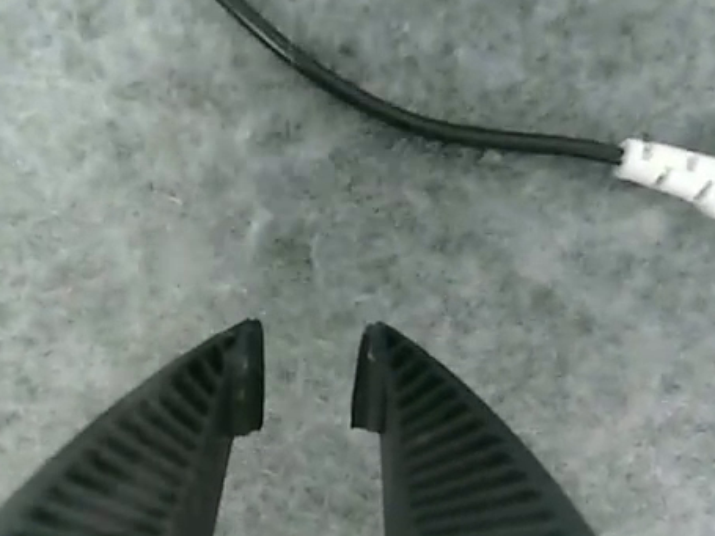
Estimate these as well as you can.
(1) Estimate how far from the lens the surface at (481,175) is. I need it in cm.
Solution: 13.6
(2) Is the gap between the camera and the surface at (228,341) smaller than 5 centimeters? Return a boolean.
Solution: false
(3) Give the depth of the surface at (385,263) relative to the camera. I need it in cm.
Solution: 14.0
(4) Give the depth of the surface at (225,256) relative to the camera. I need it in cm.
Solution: 13.8
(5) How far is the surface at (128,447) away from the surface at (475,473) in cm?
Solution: 4.6
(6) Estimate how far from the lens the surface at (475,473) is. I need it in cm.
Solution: 9.6
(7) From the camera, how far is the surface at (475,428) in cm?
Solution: 10.5
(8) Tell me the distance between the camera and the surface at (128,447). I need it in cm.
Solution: 9.6
